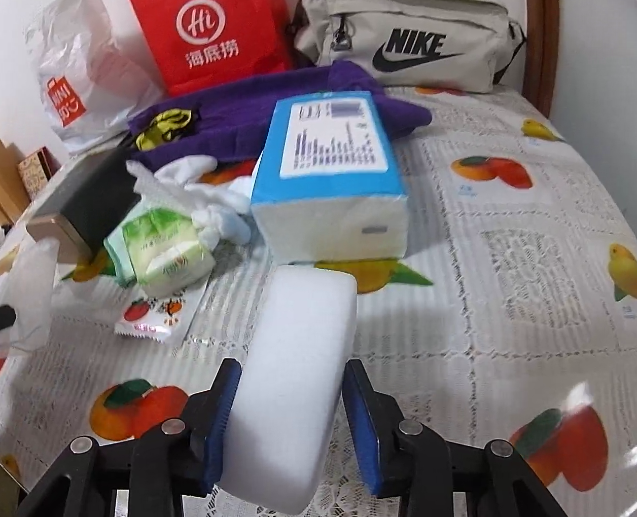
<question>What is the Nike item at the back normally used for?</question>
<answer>Carrying belongings</answer>
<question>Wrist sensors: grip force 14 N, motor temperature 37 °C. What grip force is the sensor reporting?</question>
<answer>14 N</answer>
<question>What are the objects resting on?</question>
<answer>A white cover with a fruit print</answer>
<question>Say which is nearer to the lens: the small green tissue pack at column 159, row 248 or the grey Nike bag at column 408, row 40.</question>
<answer>small green tissue pack</answer>
<question>Depth reading at the purple cloth at column 235, row 116, in metres?</question>
<answer>0.400</answer>
<question>Is the white shopping bag at column 78, row 70 in excess of 0.14 meters from the lens? Return a boolean.</question>
<answer>true</answer>
<question>What's the camera's distance to the point at column 391, row 232, in metres?</question>
<answer>0.186</answer>
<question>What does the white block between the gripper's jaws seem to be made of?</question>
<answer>It seems to be made of soft white foam.</answer>
